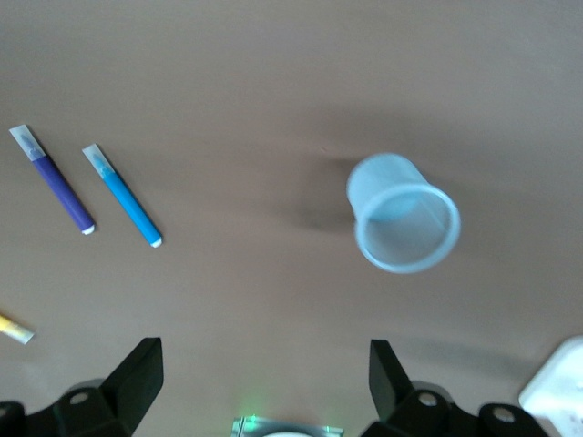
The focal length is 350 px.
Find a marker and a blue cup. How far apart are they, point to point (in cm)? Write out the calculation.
Marker: pixel (114, 182), depth ≈ 38.8 cm
Blue cup: pixel (407, 223), depth ≈ 39.2 cm
Gap in the image plane ≈ 32.9 cm
Depth gap = 39.2 - 38.8 = 0.4 cm
Total distance = sqrt(gap in the image plane^2 + depth gap^2) = sqrt(32.9^2 + 0.4^2) = 32.9 cm
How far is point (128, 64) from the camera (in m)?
0.34
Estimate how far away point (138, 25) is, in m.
0.32
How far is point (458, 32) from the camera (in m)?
0.32
